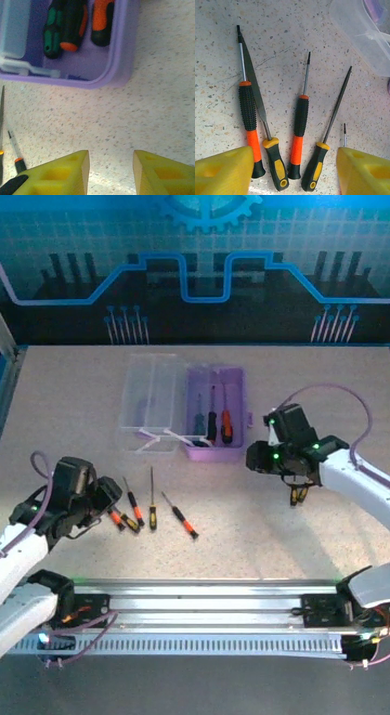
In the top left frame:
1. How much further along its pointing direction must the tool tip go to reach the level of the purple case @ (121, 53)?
2.4 in.
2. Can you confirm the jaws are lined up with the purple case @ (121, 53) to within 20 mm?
No.
